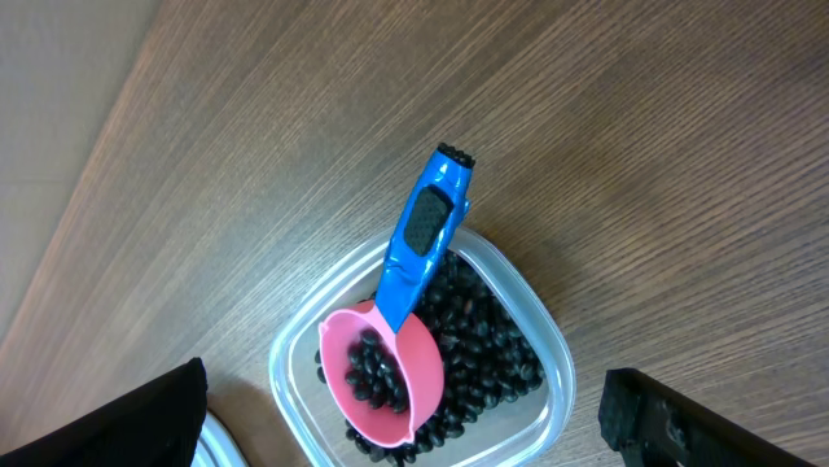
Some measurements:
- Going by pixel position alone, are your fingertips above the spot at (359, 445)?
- Yes
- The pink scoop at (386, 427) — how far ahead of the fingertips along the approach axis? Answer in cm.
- About 9.2 cm
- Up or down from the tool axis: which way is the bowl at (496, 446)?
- Down
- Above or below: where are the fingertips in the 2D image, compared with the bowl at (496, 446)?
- Above
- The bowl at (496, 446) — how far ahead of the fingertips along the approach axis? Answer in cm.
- About 6.2 cm
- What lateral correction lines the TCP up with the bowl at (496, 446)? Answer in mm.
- 40 mm to the right
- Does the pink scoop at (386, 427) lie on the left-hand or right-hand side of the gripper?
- Left
